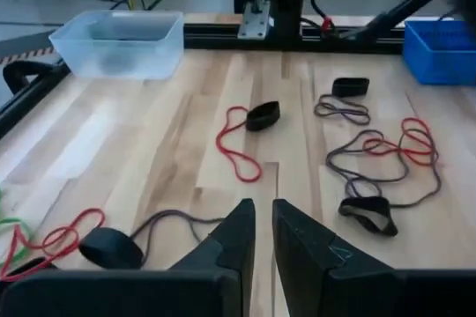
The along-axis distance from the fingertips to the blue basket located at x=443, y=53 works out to 31 cm.
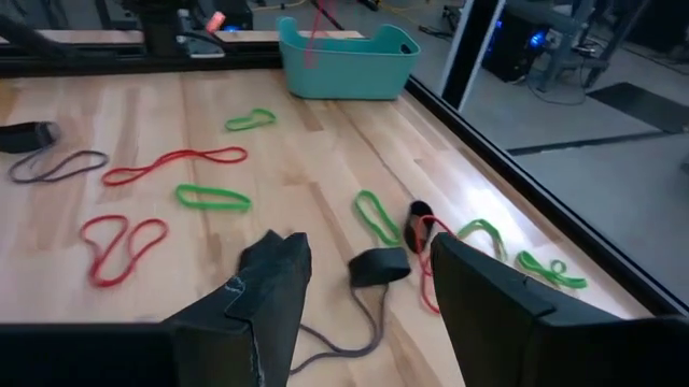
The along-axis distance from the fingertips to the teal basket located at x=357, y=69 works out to 42 cm.
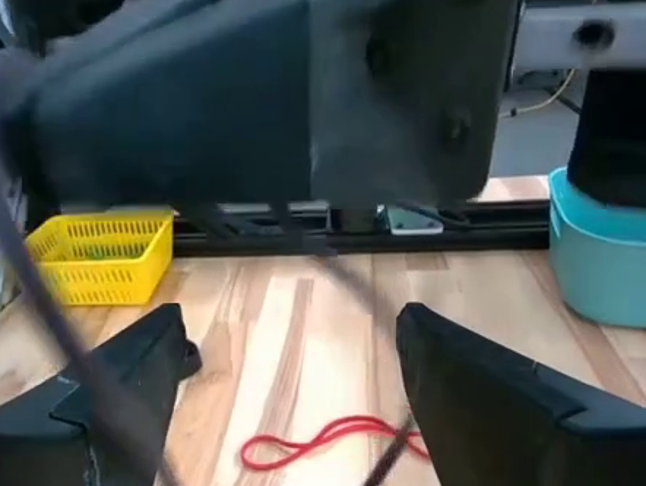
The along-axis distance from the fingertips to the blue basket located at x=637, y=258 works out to 19 cm.
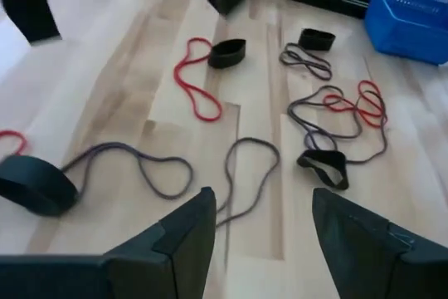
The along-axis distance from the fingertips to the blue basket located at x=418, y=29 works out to 32 cm.
